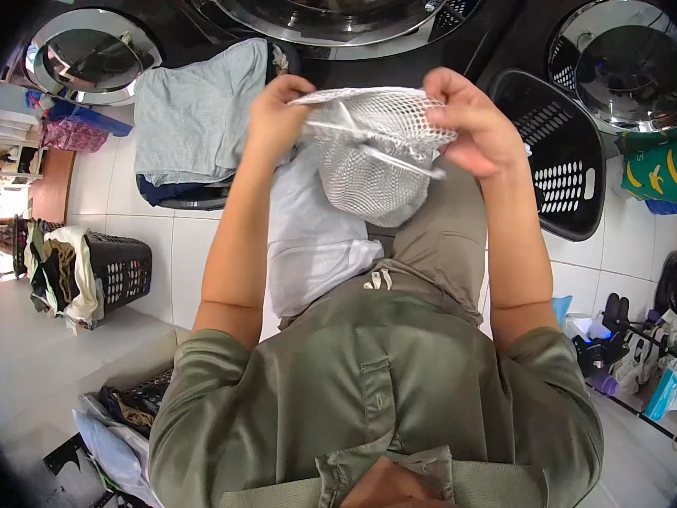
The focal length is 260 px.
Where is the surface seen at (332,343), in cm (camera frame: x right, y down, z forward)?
(-0.7, 8.7, 24.6)

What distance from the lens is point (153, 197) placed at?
42.4cm

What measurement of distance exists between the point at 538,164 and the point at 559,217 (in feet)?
0.77

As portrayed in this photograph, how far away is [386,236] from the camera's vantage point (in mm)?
517

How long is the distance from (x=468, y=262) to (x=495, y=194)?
0.745ft

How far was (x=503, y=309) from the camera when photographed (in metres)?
0.27

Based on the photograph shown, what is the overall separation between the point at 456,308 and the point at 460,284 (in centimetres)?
5.3

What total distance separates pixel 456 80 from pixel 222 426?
1.113ft

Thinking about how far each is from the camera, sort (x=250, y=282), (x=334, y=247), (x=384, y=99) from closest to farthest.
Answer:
(x=384, y=99), (x=250, y=282), (x=334, y=247)

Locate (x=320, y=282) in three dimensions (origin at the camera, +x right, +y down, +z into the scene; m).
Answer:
(-0.030, 0.046, 0.426)

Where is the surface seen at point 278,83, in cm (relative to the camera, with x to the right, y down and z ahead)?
(-7.1, -19.4, 24.5)

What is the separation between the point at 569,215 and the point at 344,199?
1.819 feet

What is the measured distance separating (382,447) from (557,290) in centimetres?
93.3

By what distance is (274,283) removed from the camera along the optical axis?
17.77 inches

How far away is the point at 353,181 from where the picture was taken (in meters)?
0.33

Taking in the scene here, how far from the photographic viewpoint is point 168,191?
43.1 cm

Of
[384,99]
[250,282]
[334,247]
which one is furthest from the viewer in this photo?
[334,247]

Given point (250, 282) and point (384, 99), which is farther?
point (250, 282)

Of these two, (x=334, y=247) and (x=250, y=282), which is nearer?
(x=250, y=282)

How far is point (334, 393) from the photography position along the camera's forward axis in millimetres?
200

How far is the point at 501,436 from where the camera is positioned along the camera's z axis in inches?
4.86

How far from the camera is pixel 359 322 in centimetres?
28.4
